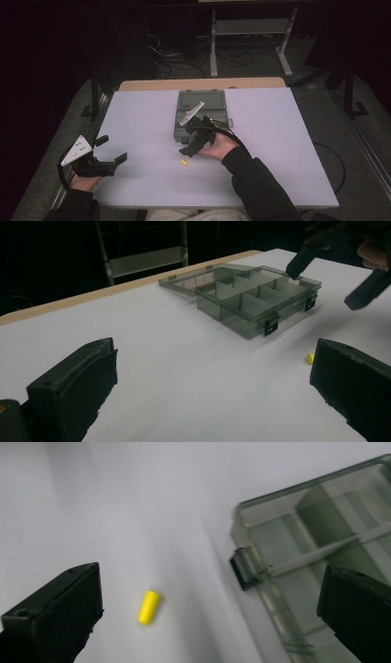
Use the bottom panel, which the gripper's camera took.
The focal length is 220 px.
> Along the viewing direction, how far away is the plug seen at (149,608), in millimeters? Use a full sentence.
Measured from the camera, the plug seen at (149,608) is 161 mm away.
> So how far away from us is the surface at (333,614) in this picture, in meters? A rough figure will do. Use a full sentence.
The estimated depth of the surface at (333,614) from the camera is 0.08 m.
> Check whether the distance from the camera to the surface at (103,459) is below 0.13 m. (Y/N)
N
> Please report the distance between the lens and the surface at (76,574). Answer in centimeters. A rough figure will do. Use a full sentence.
The surface at (76,574) appears at a camera distance of 7 cm.
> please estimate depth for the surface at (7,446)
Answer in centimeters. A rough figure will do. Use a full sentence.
The z-distance from the camera to the surface at (7,446) is 23 cm.
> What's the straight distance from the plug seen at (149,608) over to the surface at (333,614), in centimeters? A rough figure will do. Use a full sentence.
A string stretched from the plug seen at (149,608) to the surface at (333,614) would measure 12 cm.
